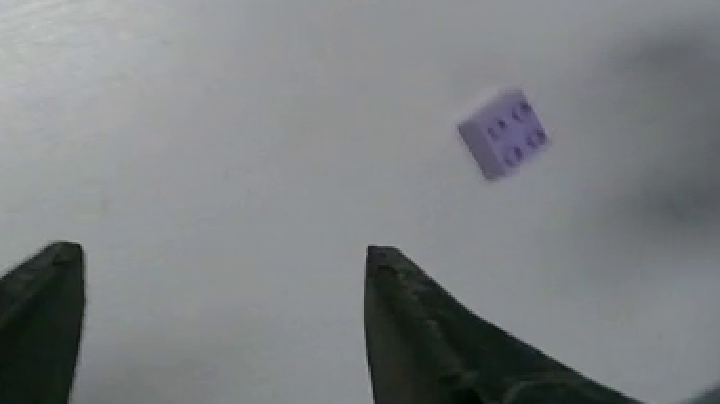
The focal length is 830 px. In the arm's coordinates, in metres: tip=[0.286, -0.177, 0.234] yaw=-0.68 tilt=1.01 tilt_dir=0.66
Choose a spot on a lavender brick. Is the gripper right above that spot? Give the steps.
Lavender brick: pixel (504, 135)
Going straight down, the gripper lands at: (68, 248)
Error right in the image: about 0.205 m
Error up in the image: about 0.055 m
Image right, in the arm's axes = (cos(yaw), sin(yaw)) = (cos(-0.68), sin(-0.68)) = (0.778, -0.629)
Image up, in the arm's axes = (-sin(yaw), cos(yaw)) = (0.629, 0.778)
Move = error right * image right + error up * image up = 0.205 * (0.778, -0.629) + 0.055 * (0.629, 0.778) = (0.194, -0.086) m
New position = tip + move = (0.286, -0.177) + (0.194, -0.086) = (0.480, -0.263) m
Length of the move = sqrt(0.194^2 + (-0.086)^2) = 0.212 m
Lined up (within 0.02 m)? 0.212 >= 0.02, so no
